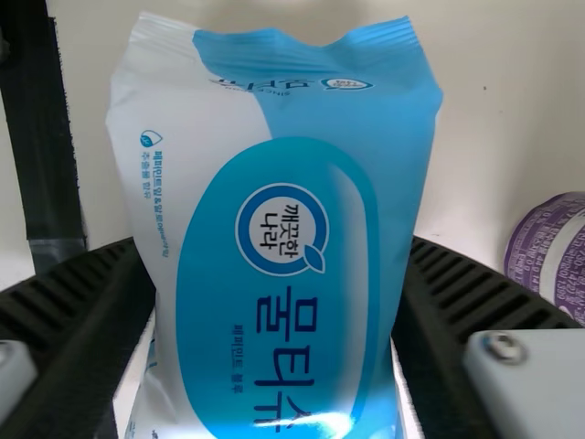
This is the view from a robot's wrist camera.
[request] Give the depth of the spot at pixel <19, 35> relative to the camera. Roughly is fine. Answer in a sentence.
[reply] The spot at pixel <19, 35> sits about 4 inches away.
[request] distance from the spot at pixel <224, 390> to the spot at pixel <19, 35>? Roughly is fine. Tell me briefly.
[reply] ~5 inches
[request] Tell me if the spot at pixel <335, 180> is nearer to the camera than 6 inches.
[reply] yes
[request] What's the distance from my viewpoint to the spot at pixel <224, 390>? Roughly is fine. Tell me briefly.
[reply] 3 inches, roughly.
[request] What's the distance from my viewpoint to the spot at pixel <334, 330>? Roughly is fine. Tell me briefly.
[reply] Depth: 3 inches.
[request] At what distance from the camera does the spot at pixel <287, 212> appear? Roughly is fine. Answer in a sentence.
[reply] It's roughly 3 inches from the lens.
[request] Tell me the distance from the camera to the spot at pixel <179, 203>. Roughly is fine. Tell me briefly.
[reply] Roughly 3 inches from the viewpoint.
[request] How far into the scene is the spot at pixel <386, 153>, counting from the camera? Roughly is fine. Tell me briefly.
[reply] Depth: 3 inches.
